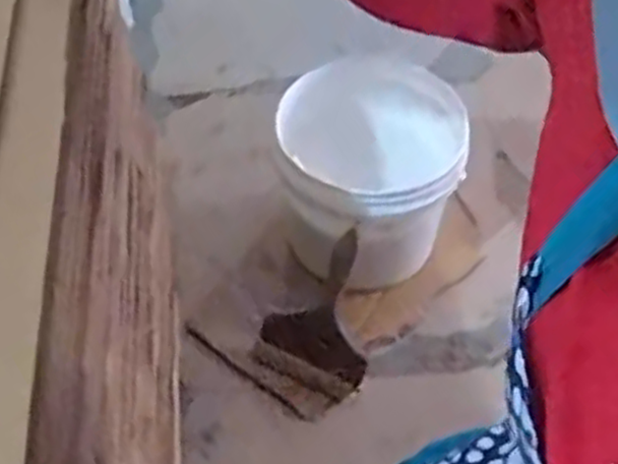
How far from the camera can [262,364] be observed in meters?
0.89

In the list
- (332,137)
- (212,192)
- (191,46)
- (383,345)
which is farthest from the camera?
(191,46)

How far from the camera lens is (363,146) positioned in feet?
2.70

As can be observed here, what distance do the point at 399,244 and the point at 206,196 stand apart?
32.4 centimetres

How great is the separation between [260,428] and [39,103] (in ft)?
1.74

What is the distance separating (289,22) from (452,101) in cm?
45.6

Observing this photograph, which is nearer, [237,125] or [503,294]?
[503,294]

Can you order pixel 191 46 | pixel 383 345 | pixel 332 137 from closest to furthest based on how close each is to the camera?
pixel 332 137 < pixel 383 345 < pixel 191 46

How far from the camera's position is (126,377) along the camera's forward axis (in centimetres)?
55.3

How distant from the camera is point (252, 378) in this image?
88.2 cm

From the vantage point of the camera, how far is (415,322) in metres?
0.92

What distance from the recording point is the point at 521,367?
1.025 feet

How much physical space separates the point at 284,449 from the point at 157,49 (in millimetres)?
689

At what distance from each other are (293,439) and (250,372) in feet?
0.29

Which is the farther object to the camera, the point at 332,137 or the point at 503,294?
the point at 503,294

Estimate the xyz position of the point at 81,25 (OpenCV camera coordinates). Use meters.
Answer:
(-0.152, -0.138, 0.503)

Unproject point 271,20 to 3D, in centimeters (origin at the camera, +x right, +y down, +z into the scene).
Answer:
(-6.0, -34.2, 123.0)

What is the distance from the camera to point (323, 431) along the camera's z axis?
858 millimetres

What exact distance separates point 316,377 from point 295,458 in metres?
0.10

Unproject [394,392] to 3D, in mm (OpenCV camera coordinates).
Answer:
(98, 183, 871)

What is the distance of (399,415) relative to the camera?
2.826 ft

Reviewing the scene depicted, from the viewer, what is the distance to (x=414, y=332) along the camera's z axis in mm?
921

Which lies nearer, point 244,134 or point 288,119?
point 288,119
